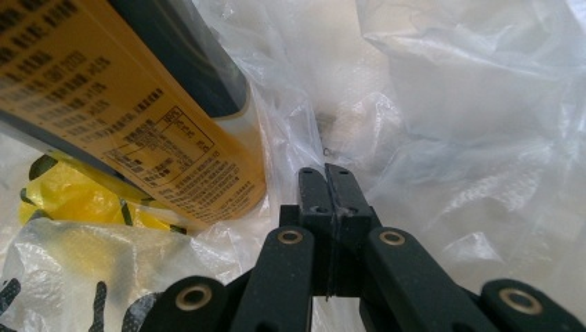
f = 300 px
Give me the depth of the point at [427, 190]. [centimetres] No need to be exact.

15 cm

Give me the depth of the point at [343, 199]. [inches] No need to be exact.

3 in

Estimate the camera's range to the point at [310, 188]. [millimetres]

90 mm

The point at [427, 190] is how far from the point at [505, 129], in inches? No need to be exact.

2 in

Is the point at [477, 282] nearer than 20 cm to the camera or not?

Yes

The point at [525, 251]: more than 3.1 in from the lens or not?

Yes

